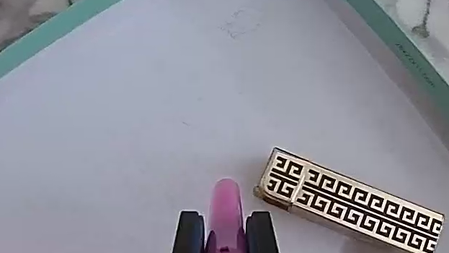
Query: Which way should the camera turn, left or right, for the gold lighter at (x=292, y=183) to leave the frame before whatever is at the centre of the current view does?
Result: Left.
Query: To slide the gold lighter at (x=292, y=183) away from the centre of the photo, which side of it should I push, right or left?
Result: Left.
